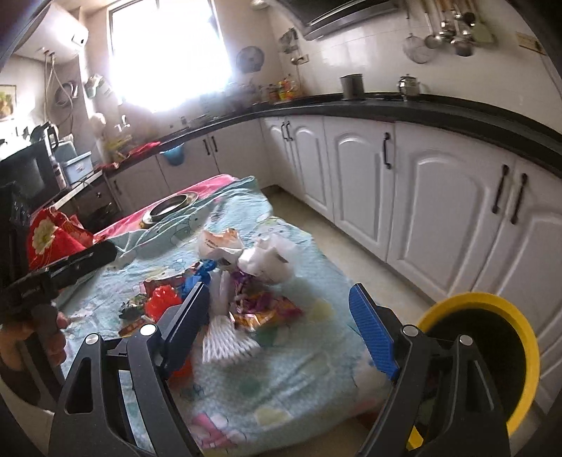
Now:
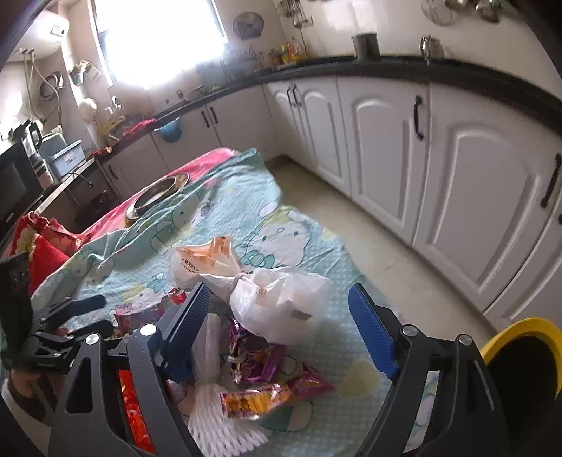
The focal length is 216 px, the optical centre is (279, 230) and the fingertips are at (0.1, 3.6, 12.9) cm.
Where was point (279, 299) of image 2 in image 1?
[269, 246]
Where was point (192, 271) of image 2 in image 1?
[212, 247]
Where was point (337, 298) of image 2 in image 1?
[307, 265]
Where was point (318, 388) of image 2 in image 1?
[292, 310]
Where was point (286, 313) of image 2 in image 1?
[273, 254]
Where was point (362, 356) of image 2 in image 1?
[323, 298]
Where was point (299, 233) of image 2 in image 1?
[283, 231]
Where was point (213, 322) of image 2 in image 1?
[225, 276]
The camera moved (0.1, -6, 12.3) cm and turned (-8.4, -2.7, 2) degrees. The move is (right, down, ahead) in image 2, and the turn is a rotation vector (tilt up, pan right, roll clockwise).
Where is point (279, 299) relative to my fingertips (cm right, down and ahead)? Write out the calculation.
Same point in image 1: (269, 246)
Lens distortion: small
With the camera's turn undone = (269, 246) rotated by (8.4, 2.7, -2) degrees = (279, 214)
Shift in y = 214 - 299 = -85 px
Pixels from centre = 214 - 230 = -16 px
Depth = (focal length × move down - pixels from centre × move ahead) / shift = (216 × (-6) - (-16) × 12.3) / (-85) = (-1296 - (-196.8)) / (-85) = -1099.2 / (-85) = 12.9 cm
Right of the camera = (x - centre x) × depth / focal length = (279 - 279) × 12.9 / 216 = 0.0 cm
Down from the camera = (y - centre y) × depth / focal length = (299 - 230) × 12.9 / 216 = 4.1 cm
Offset = (right, down, depth) - fingertips = (0.0, 4.1, 12.9) - (0.1, 3.6, 12.9) = (-0.1, 0.5, 0.0) cm
Is that point where the fingertips would close? yes
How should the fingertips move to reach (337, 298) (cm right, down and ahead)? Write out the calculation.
Same point in image 1: (307, 265)
Lens distortion: small
With the camera's turn undone = (307, 265) rotated by (8.4, 2.7, -2) degrees = (318, 232)
Shift in y = 232 - 298 = -66 px
Pixels from centre = 232 - 230 = 2 px
Depth = (focal length × move down - pixels from centre × move ahead) / shift = (216 × (-6) - 2 × 12.3) / (-66) = (-1296 - 24.6) / (-66) = -1320.6 / (-66) = 20.0 cm
Right of the camera ≈ 5.7 cm
Down from the camera ≈ 6.6 cm
Offset = (right, down, depth) - fingertips = (5.7, 6.6, 20.0) - (0.1, 3.6, 12.9) = (5.6, 3.0, 7.1) cm
Is that point where the fingertips would close? no
